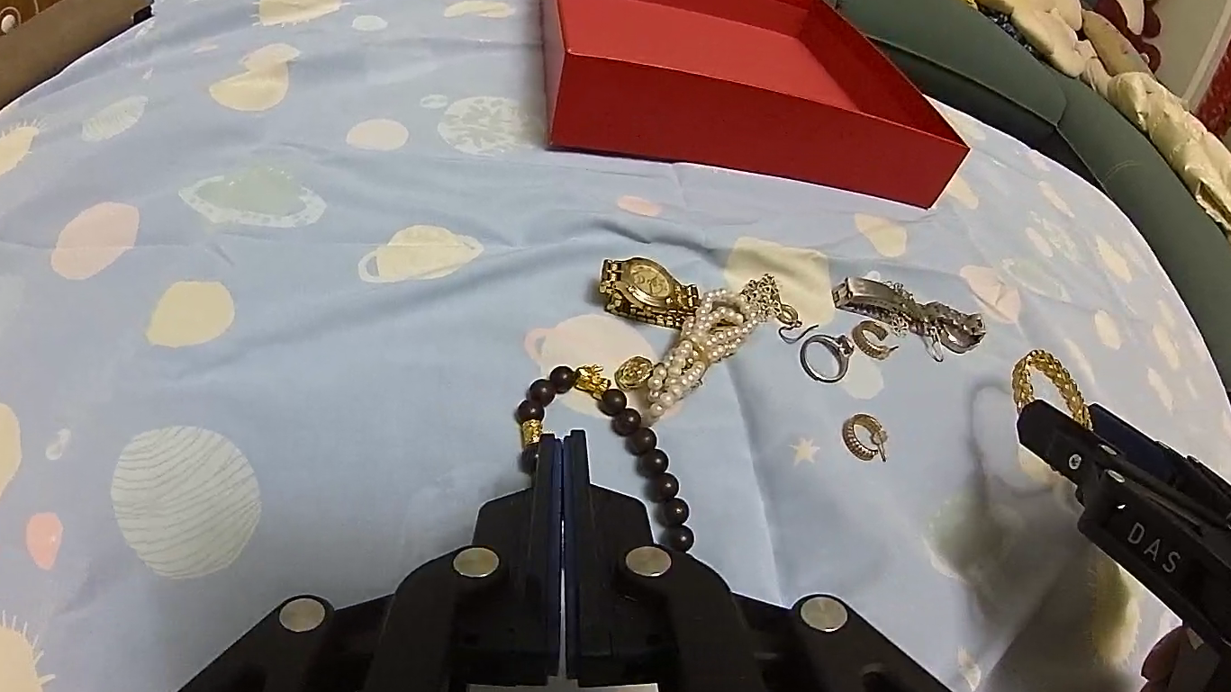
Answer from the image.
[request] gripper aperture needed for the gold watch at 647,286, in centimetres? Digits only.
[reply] 2.2
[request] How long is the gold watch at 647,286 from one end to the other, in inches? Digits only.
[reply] 1.5
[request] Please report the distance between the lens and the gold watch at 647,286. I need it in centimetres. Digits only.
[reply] 19.3
